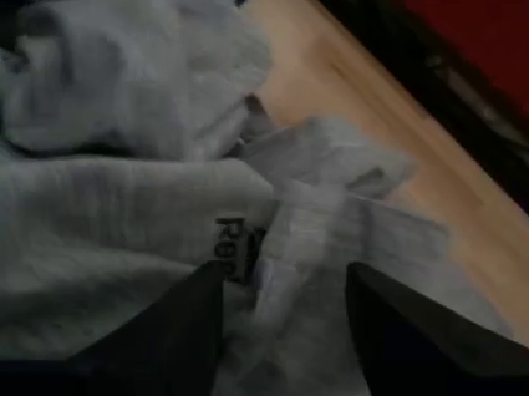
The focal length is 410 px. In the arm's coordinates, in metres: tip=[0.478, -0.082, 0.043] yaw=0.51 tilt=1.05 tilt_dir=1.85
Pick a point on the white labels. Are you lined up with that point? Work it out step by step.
White labels: at (311, 218)
Spot straight below the gripper: (273, 289)
Error right in the image ≈ 0.010 m
Error up in the image ≈ 0.023 m
Image right, in the arm's axes = (cos(yaw), sin(yaw)) = (cos(0.51), sin(0.51)) = (0.873, 0.488)
Image up, in the arm's axes = (-sin(yaw), cos(yaw)) = (-0.488, 0.873)
Move = error right × image right + error up × image up = 0.010 × (0.873, 0.488) + 0.023 × (-0.488, 0.873) = (-0.002, 0.025) m
Target = tip + move = (0.478, -0.082) + (-0.002, 0.025) = (0.476, -0.057) m
Length of the move = √((-0.002)² + 0.025²) = 0.025 m
Lined up (within 0.02 m)? 0.025 ≥ 0.02, so no
